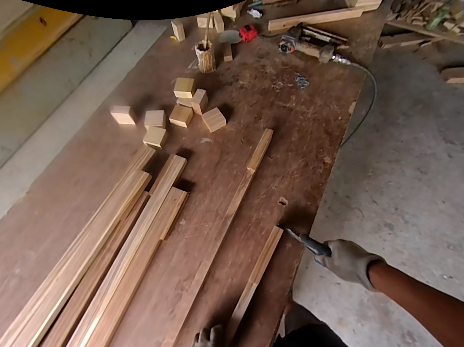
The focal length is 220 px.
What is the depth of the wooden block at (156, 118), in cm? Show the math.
Edges: (144, 119), (166, 119)
True size ≈ 7.6 cm
Size in pixels = 166 − 144 = 22 px
Depth = focal length × true size ÷ size in pixels = 220 × 7.6 ÷ 22 = 76.0 cm
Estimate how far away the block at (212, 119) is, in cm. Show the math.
Edges: (209, 110), (219, 128)
True size ≈ 7.2 cm
Size in pixels = √((219 − 209)² + (128 − 110)²) = 21 px
Depth = focal length × true size ÷ size in pixels = 220 × 7.2 ÷ 21 = 75.4 cm
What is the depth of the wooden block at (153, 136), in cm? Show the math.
Edges: (145, 133), (165, 139)
True size ≈ 7.1 cm
Size in pixels = √((165 − 145)² + (139 − 133)²) = 21 px
Depth = focal length × true size ÷ size in pixels = 220 × 7.1 ÷ 21 = 74.4 cm
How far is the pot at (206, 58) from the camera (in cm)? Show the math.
Edges: (202, 40), (208, 73)
True size ≈ 12.6 cm
Size in pixels = √((208 − 202)² + (73 − 40)²) = 34 px
Depth = focal length × true size ÷ size in pixels = 220 × 12.6 ÷ 34 = 81.5 cm
